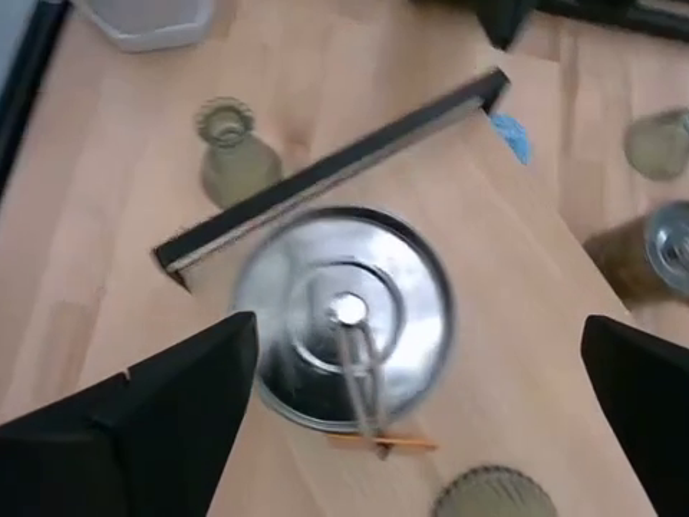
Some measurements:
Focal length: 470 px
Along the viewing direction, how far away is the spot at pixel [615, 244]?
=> 365 mm
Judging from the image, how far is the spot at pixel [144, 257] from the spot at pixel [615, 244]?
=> 384 mm
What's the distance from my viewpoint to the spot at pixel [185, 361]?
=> 80 mm
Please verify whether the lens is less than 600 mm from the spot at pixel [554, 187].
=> yes
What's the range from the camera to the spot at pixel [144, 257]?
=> 391 mm
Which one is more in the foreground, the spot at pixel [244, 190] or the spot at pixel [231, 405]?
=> the spot at pixel [231, 405]
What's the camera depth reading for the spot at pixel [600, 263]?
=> 380 mm
